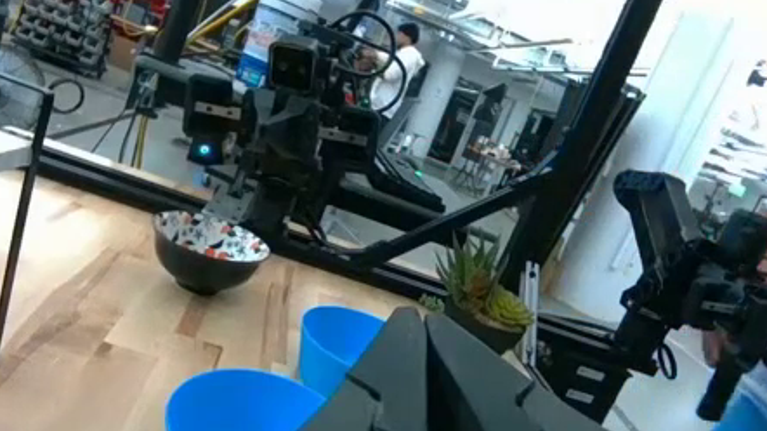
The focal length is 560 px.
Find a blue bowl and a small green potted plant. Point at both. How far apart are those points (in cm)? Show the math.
Blue bowl: pixel (236, 409), depth ≈ 41.3 cm
Small green potted plant: pixel (490, 311), depth ≈ 85.2 cm
Offset in the image plane ≈ 27.4 cm
Depth offset = 85.2 - 41.3 = 43.9 cm
Total distance = √(offset in the image plane² + depth offset²) = √(27.4² + 43.9²) = 51.7 cm
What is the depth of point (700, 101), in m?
4.187
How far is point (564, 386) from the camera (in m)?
0.975
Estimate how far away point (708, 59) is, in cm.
414.7
